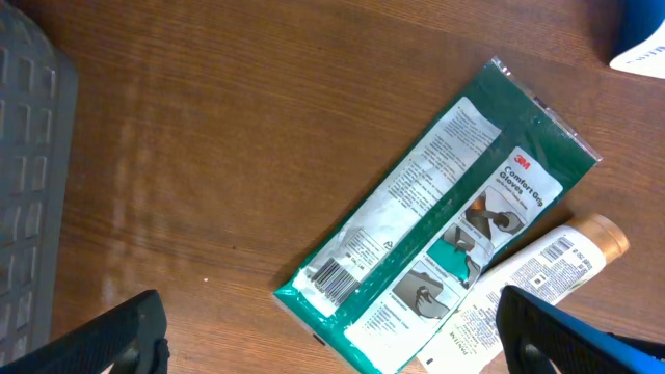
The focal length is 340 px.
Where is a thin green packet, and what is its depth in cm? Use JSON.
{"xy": [497, 159], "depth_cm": 31.9}
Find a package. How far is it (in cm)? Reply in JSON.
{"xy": [555, 265], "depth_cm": 30.6}
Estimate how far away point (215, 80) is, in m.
0.32
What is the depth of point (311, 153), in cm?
32.5
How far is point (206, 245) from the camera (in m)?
0.33
